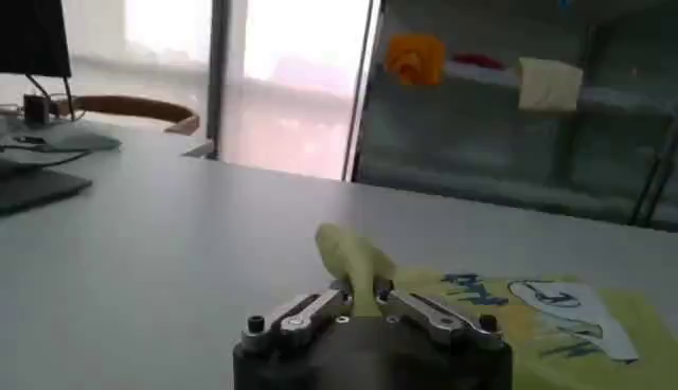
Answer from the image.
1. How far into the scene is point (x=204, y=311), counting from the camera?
roughly 0.246 meters
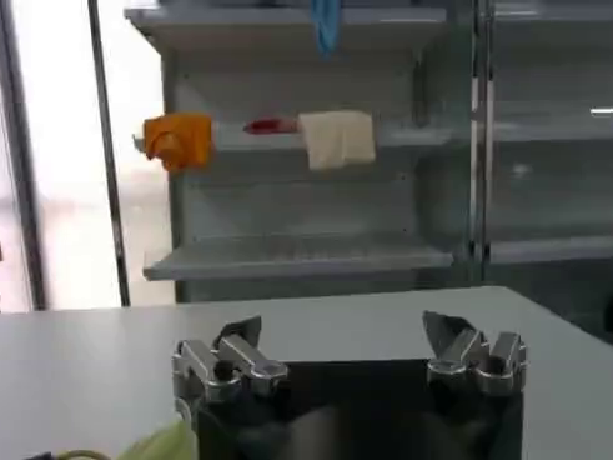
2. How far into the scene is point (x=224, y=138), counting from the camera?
roughly 1.187 meters
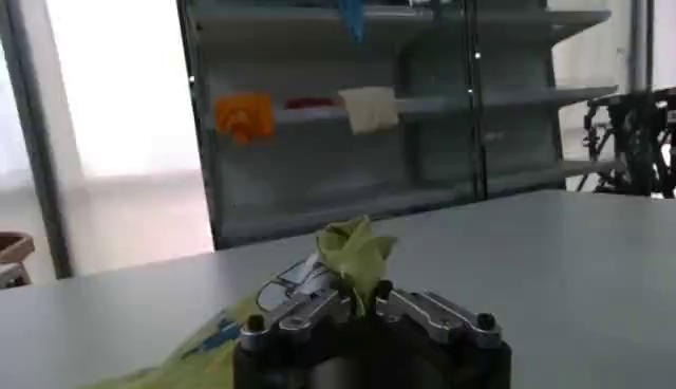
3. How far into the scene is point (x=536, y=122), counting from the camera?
roughly 1.931 meters
